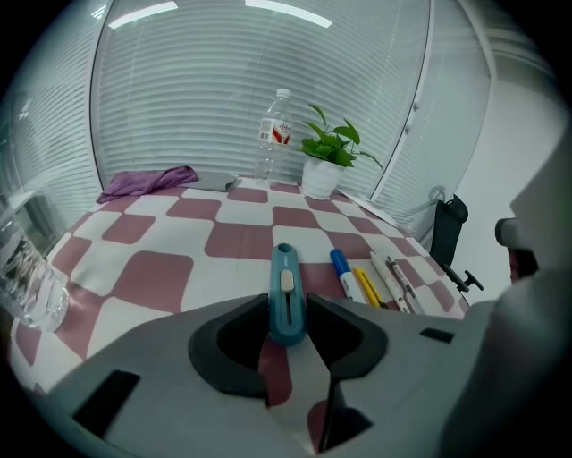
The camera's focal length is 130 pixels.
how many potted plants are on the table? there's one potted plant.
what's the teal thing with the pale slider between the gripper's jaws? it looks like a utility knife.
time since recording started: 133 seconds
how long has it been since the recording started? it's been 133 seconds.
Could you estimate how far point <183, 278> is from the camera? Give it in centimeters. 11
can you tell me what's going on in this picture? a gripper is over a checkered table holding a teal cutter, with pens, clear bottles, a purple cloth and a leafy plant around it and window blinds behind.
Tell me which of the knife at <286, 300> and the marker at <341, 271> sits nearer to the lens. knife
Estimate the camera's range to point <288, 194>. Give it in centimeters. 32
